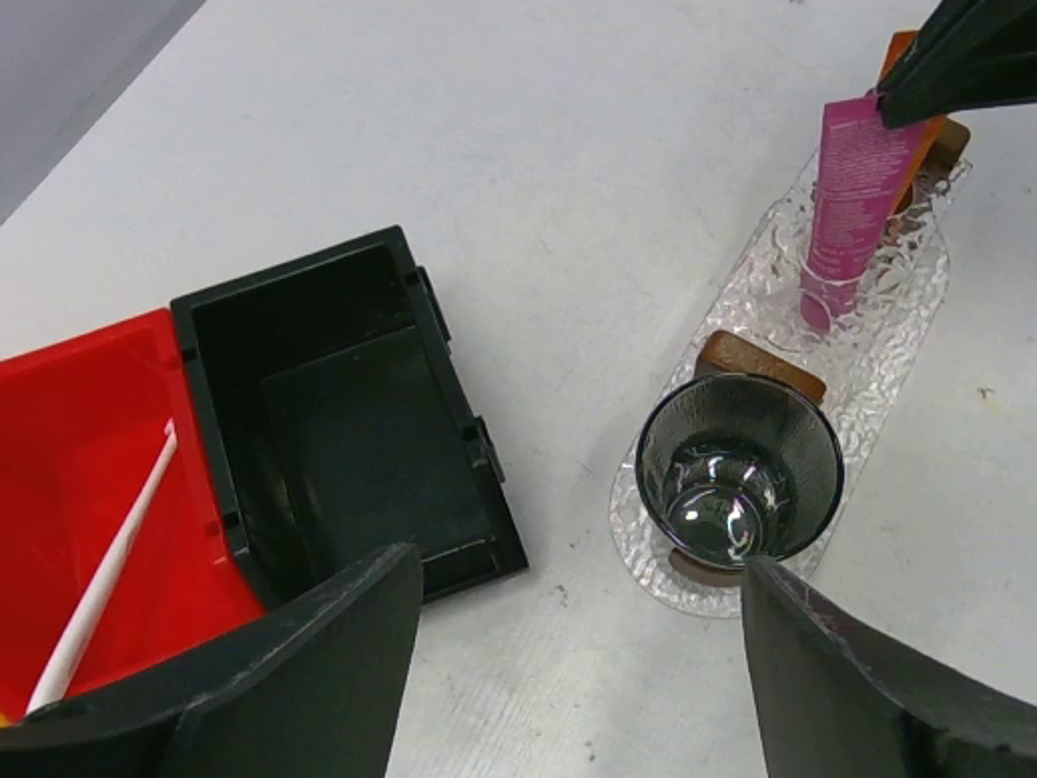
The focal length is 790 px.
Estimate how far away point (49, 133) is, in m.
0.53
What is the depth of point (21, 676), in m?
0.35
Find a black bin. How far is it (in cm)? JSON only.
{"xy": [348, 442], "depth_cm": 44.1}
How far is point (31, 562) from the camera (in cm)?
38.6
